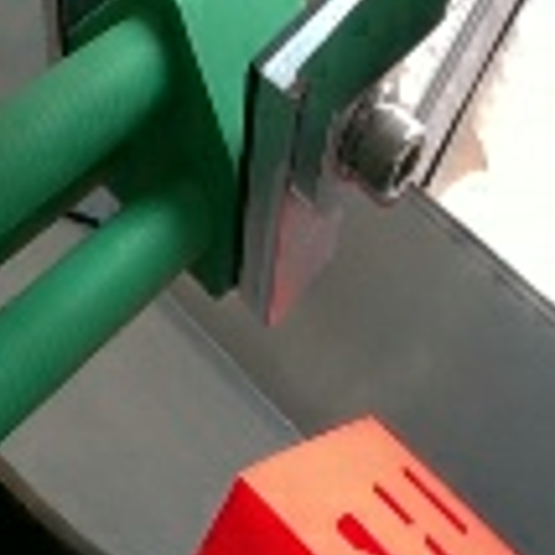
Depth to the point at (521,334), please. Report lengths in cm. roughly 53.5 centimetres
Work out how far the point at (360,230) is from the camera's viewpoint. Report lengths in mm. roughly 564 millimetres
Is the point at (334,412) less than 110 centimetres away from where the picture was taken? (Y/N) Y
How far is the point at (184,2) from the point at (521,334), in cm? roughly 45.5 centimetres
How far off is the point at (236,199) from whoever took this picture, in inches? roughly 4.8 inches
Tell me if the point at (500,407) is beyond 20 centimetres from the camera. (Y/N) Y
